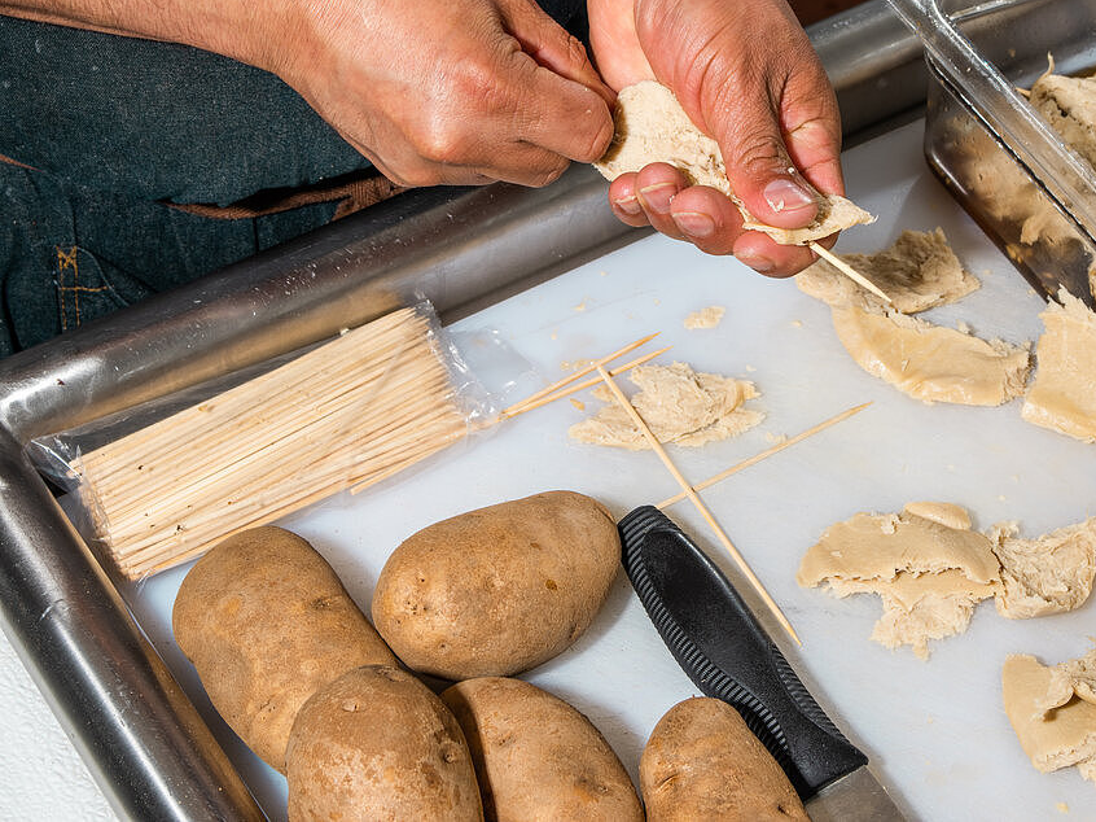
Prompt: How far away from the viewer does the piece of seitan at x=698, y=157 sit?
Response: 76.9 centimetres.

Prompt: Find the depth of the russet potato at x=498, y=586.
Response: 68.9 centimetres.

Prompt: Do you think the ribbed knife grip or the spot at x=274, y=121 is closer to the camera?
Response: The ribbed knife grip.

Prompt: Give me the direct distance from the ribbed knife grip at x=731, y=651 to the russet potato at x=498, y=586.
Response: 8.7 centimetres.

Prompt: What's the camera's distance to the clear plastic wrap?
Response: 76.7 centimetres.

